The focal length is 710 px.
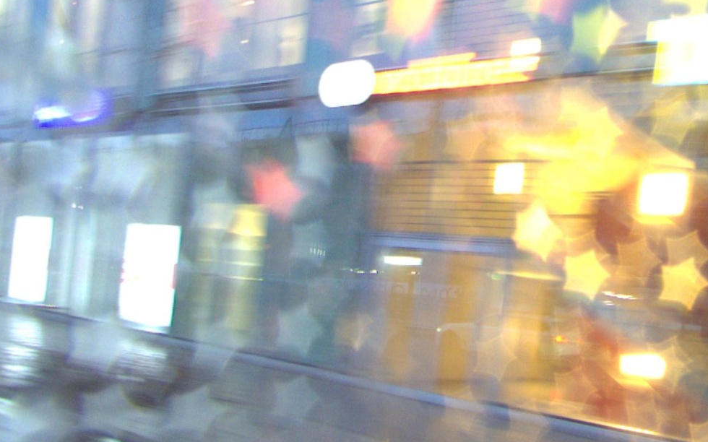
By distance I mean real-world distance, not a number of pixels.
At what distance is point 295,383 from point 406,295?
67.4m

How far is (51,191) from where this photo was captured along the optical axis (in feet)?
60.7

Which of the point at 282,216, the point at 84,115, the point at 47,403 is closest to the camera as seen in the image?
the point at 47,403

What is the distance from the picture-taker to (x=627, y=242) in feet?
37.6

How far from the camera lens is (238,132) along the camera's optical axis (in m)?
14.2

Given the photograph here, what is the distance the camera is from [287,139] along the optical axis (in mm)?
13093

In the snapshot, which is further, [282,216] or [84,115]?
[84,115]

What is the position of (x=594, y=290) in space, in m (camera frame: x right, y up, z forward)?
(3.31, -0.90, 9.48)

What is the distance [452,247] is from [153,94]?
431 centimetres

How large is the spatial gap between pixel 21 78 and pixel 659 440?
17.9 meters

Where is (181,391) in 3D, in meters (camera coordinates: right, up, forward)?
(-2.11, -2.05, 9.10)

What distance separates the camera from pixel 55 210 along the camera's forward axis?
18424 millimetres

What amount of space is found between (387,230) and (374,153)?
1263 mm

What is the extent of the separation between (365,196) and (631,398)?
5.38 meters

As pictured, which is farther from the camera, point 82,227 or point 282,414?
point 82,227

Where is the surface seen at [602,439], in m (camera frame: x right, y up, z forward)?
(3.09, -2.60, 8.33)

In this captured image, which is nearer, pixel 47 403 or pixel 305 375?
pixel 47 403

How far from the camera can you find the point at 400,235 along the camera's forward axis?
11.0 meters

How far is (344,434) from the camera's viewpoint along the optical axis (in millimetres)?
7953

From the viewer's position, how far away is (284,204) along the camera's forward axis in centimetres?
1311

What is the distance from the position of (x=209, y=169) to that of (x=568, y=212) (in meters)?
7.89

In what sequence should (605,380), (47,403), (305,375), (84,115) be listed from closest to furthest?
(47,403) → (605,380) → (305,375) → (84,115)

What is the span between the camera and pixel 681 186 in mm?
8281
